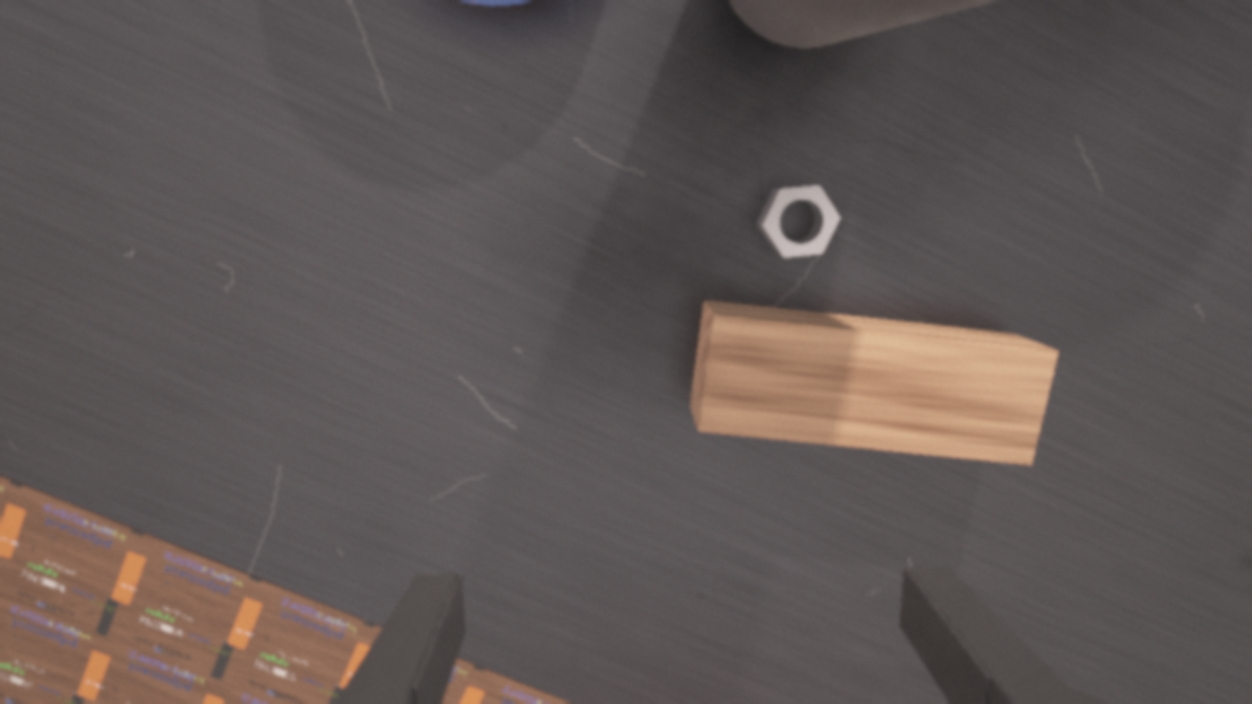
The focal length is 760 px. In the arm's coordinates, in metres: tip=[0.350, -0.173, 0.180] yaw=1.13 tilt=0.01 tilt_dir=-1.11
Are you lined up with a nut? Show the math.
Nut: at (820, 221)
Spot straight below the gripper: (652, 400)
Offset right in the picture ≈ 0.049 m
Offset up in the picture ≈ 0.055 m
Picture right, in the arm's axes = (cos(yaw), sin(yaw)) = (cos(1.13), sin(1.13)) = (0.427, 0.904)
Picture up, in the arm's axes = (-sin(yaw), cos(yaw)) = (-0.904, 0.427)
Move = offset right × picture right + offset up × picture up = 0.049 × (0.427, 0.904) + 0.055 × (-0.904, 0.427) = (-0.029, 0.068) m
Goal = tip + move = (0.350, -0.173) + (-0.029, 0.068) = (0.321, -0.105) m
Length of the move = √((-0.029)² + 0.068²) = 0.074 m
Lined up (within 0.02 m)? 0.074 ≥ 0.02, so no
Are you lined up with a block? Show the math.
Block: at (869, 384)
Spot straight below the gripper: (652, 400)
Offset right in the picture ≈ 0.060 m
Offset up in the picture ≈ 0.012 m
Picture right, in the arm's axes = (cos(yaw), sin(yaw)) = (cos(1.13), sin(1.13)) = (0.427, 0.904)
Picture up, in the arm's axes = (-sin(yaw), cos(yaw)) = (-0.904, 0.427)
Move = offset right × picture right + offset up × picture up = 0.060 × (0.427, 0.904) + 0.012 × (-0.904, 0.427) = (0.015, 0.059) m
Goal = tip + move = (0.350, -0.173) + (0.015, 0.059) = (0.365, -0.114) m
Length of the move = √(0.015² + 0.059²) = 0.061 m
Lined up (within 0.02 m)? 0.061 ≥ 0.02, so no
